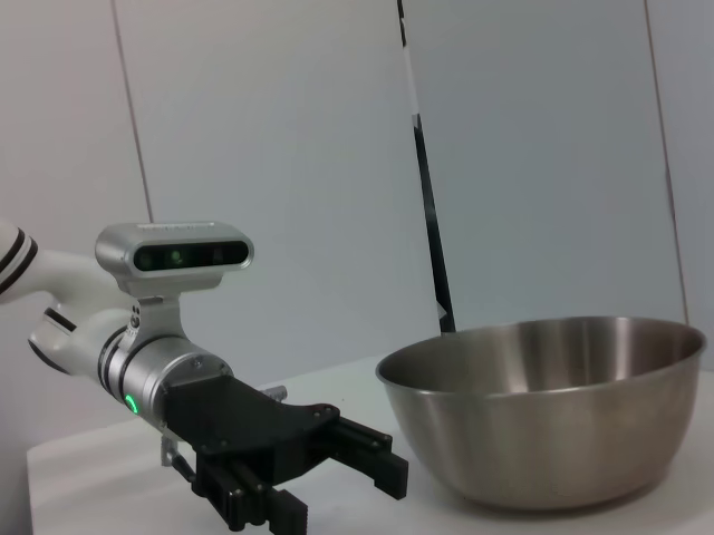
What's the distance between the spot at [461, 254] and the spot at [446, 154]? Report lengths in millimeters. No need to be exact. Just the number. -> 148
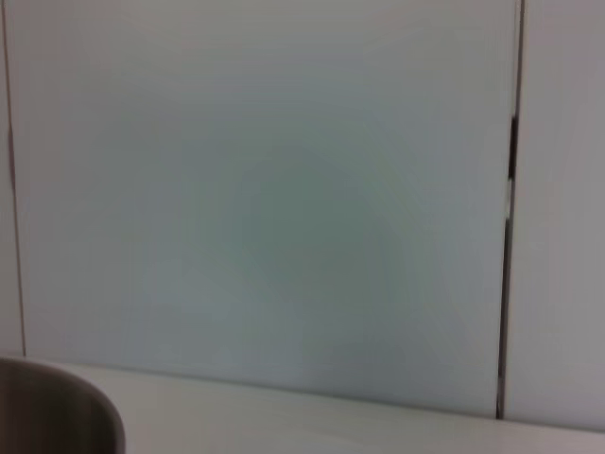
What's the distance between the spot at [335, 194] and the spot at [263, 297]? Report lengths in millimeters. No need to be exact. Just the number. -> 111
